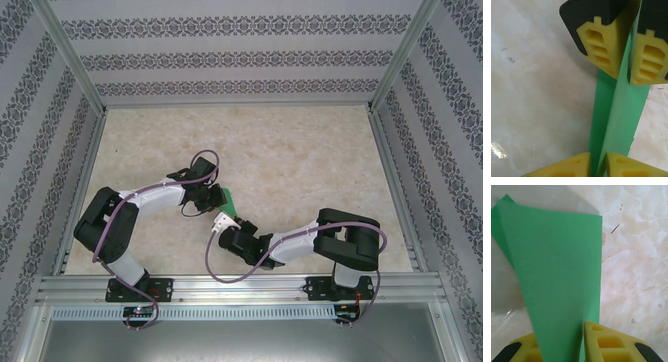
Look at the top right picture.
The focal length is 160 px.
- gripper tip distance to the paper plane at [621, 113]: 1.4 in.
